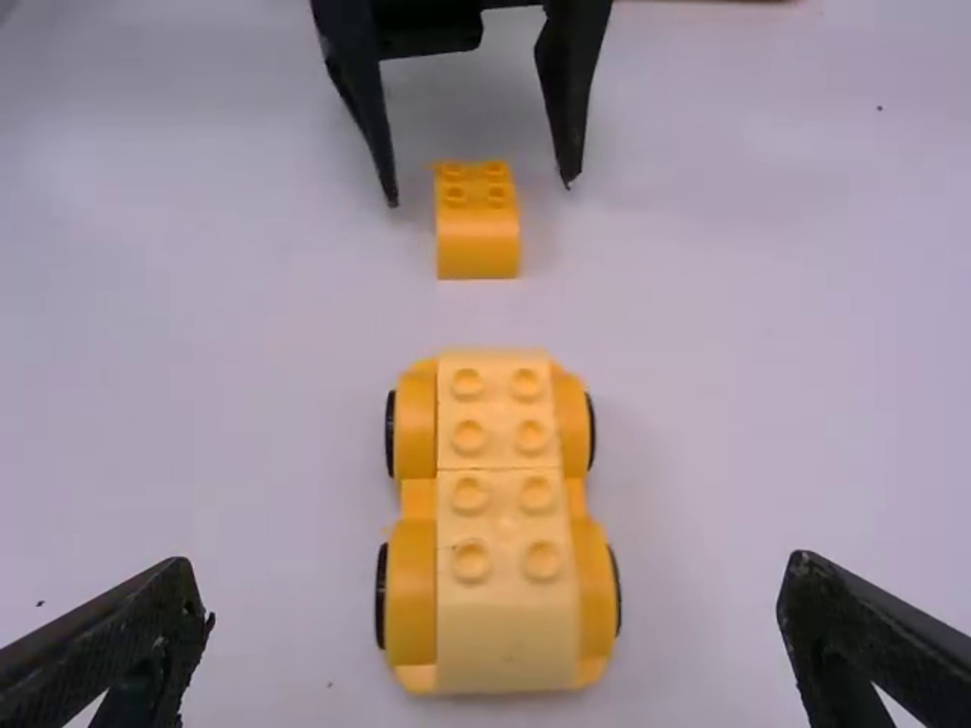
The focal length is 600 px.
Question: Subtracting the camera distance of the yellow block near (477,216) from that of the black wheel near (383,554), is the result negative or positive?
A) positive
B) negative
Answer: B

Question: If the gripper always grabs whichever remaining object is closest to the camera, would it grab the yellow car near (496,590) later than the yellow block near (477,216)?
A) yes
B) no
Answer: B

